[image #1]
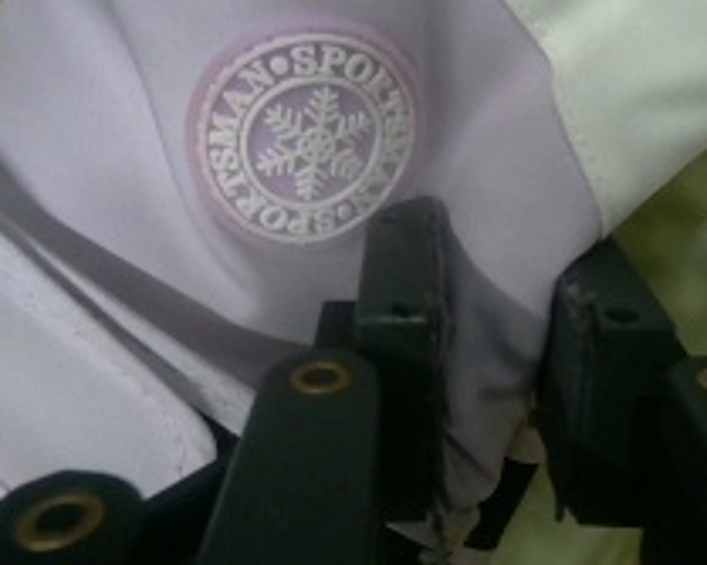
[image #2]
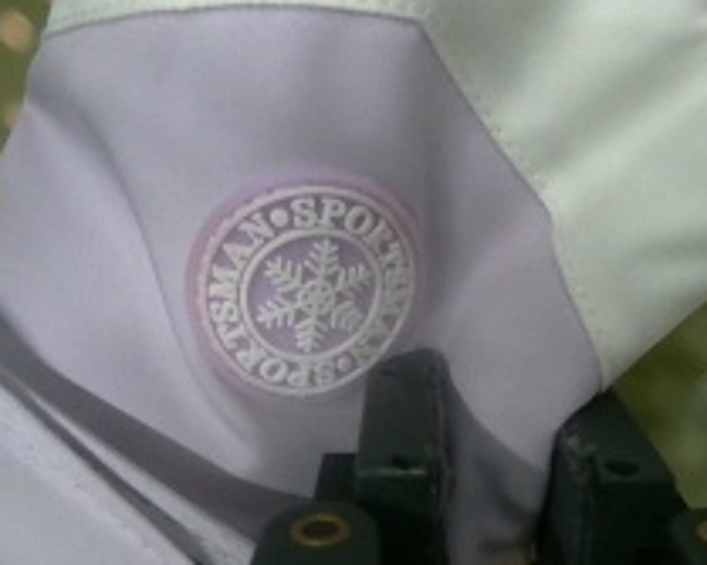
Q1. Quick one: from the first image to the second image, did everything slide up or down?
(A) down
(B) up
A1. (A)

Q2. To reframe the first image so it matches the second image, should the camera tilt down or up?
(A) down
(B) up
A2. (B)

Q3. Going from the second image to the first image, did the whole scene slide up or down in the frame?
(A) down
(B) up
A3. (B)

